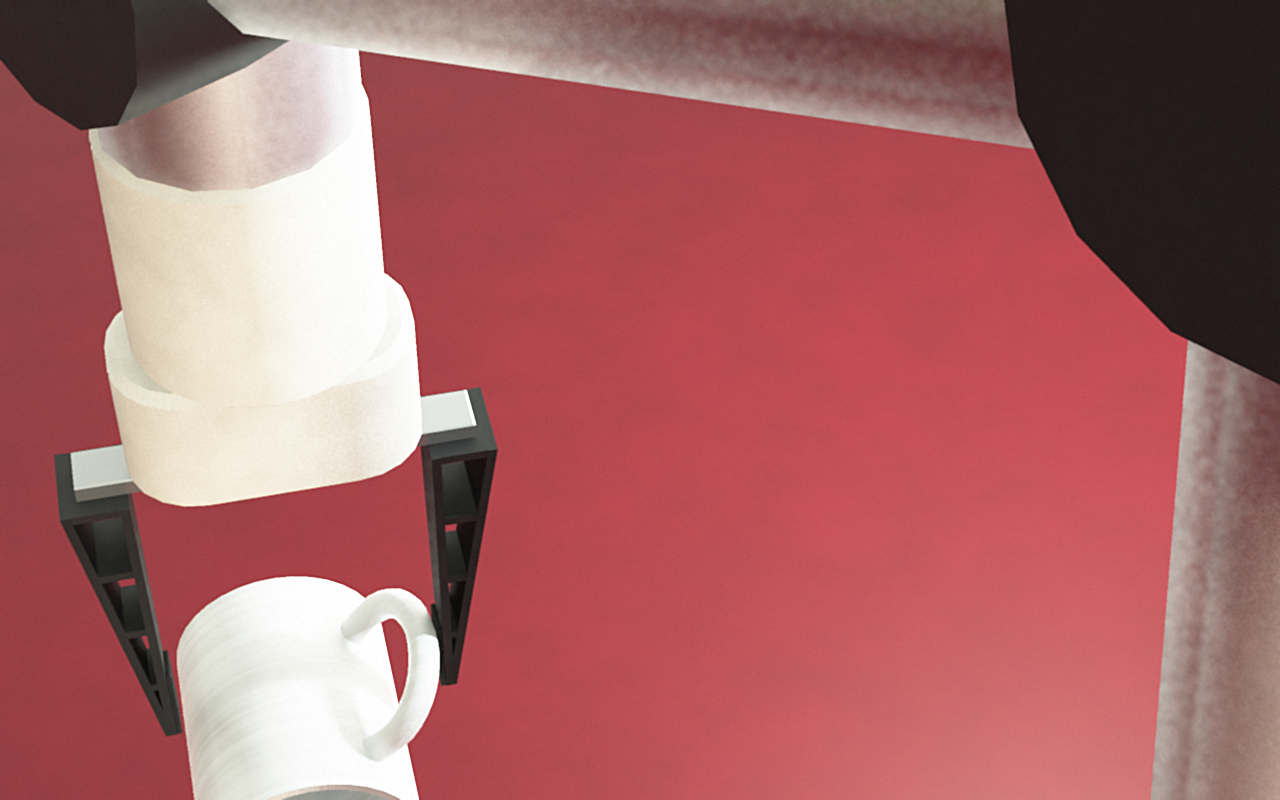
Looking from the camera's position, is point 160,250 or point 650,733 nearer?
point 160,250

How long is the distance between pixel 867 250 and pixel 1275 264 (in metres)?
1.299

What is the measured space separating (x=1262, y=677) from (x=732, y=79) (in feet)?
0.466

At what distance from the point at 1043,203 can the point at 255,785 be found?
1.030 meters

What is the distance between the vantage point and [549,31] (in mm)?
456

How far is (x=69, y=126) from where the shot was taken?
1809 mm

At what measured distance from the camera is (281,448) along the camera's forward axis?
0.682m

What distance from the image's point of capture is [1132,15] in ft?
1.095

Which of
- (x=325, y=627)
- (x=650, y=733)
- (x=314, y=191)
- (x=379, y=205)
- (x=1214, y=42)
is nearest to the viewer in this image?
(x=1214, y=42)

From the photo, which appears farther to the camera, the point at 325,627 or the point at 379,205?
the point at 379,205

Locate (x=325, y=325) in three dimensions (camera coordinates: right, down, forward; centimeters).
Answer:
(-8.7, -2.1, 64.6)

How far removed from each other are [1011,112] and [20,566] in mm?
1109

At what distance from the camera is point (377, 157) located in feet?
5.757

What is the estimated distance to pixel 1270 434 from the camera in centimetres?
37.2

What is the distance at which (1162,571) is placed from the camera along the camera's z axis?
4.439 feet

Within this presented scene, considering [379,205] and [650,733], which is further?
[379,205]

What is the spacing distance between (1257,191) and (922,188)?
137.0 centimetres

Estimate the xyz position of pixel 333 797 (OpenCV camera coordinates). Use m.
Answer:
(-0.110, 0.143, 0.842)

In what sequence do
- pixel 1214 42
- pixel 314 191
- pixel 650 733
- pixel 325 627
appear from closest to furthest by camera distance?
pixel 1214 42 < pixel 314 191 < pixel 325 627 < pixel 650 733

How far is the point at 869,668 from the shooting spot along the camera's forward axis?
129.8cm

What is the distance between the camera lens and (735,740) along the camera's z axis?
4.128 ft

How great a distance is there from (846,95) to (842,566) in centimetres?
97.1

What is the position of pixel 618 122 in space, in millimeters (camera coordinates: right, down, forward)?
(-16, -211, 1782)
